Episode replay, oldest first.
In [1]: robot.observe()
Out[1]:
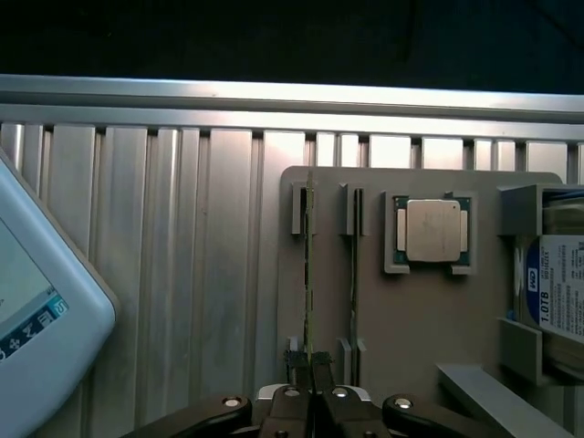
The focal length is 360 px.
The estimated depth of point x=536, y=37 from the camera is 45.0 inches.
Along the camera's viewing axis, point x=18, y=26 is 43.4 inches out.
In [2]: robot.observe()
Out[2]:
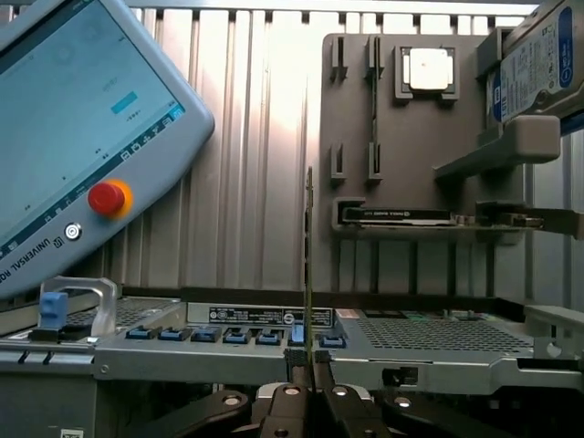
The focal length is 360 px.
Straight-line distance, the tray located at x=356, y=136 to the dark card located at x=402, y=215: 4.5 inches.
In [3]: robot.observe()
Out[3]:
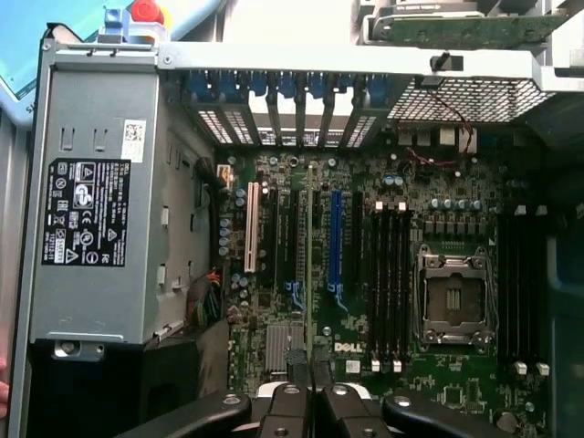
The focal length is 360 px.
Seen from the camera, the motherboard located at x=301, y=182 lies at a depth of 14.2 inches.
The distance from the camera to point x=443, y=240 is 13.9 inches.
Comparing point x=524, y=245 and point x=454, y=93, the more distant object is point x=524, y=245.
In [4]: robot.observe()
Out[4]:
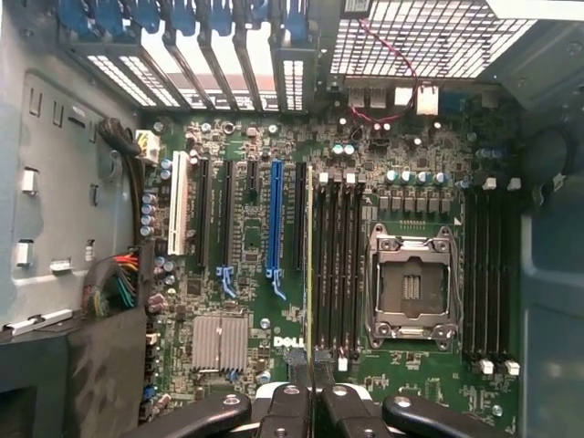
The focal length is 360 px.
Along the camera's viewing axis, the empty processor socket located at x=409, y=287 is 11.8 inches out.
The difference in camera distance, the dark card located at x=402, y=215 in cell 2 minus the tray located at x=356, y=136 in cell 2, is -3.0 inches.
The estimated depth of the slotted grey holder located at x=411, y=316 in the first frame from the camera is 10.1 inches.
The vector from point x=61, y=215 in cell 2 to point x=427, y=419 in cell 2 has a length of 14.3 inches.
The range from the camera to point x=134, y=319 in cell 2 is 10.8 inches.
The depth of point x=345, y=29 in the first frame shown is 44.2 inches.
